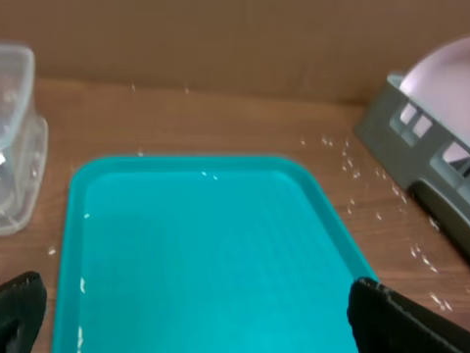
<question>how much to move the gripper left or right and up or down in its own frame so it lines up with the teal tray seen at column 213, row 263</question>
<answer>You'd move 1.5 cm right and 14.5 cm down.</answer>
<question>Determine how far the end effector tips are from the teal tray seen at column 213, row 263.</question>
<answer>That's about 22.9 cm.</answer>
